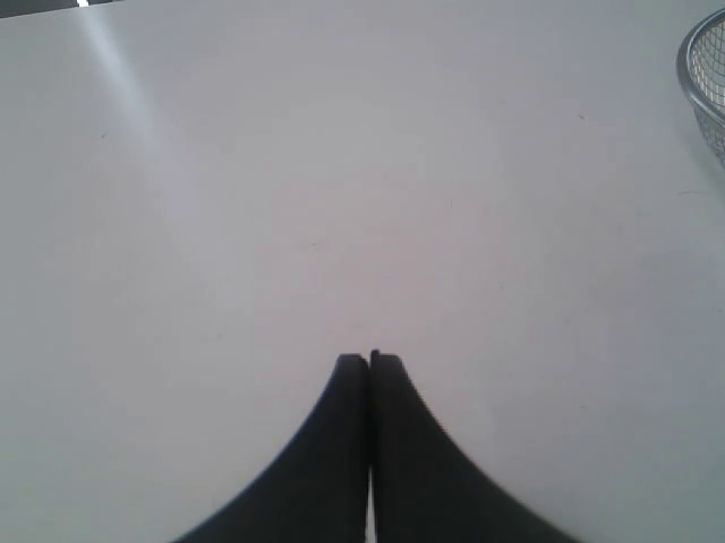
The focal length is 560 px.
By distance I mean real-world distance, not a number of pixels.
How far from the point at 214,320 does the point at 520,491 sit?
6.69 inches

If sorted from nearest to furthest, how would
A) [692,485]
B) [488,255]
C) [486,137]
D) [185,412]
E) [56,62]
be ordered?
[692,485]
[185,412]
[488,255]
[486,137]
[56,62]

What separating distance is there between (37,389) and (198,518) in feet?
0.383

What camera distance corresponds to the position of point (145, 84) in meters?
0.512

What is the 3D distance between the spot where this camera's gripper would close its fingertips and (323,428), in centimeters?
3.5

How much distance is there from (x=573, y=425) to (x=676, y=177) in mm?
178

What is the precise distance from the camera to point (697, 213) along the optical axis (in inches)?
12.03

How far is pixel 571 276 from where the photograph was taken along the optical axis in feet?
0.937

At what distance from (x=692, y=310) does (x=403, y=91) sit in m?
0.261

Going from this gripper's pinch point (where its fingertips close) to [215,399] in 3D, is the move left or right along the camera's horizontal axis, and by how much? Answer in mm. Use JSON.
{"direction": "left", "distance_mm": 69}

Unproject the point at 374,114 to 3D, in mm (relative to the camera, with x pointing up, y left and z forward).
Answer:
(99, -10, 420)

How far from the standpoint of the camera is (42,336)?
30.5cm

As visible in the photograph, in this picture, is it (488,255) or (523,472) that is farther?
(488,255)

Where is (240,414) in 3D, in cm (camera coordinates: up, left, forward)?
(-7.7, 5.4, 25.5)

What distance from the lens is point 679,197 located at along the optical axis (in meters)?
0.316

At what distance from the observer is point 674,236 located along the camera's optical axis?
296mm

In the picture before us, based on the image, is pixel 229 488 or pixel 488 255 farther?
pixel 488 255

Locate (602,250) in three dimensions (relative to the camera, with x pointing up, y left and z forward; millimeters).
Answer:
(-2, -127, 295)

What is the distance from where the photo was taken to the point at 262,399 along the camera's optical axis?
0.258m

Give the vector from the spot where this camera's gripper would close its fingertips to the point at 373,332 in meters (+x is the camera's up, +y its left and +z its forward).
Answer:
(-0.011, -0.005, 0.158)

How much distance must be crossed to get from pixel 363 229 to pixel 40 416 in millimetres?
190

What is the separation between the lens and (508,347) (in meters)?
0.261

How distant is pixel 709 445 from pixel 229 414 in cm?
19.9

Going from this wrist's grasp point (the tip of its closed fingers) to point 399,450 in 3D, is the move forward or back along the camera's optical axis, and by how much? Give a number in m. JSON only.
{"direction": "back", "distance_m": 0.040}

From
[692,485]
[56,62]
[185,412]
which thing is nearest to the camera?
[692,485]

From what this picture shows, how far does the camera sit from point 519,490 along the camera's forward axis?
0.216 meters
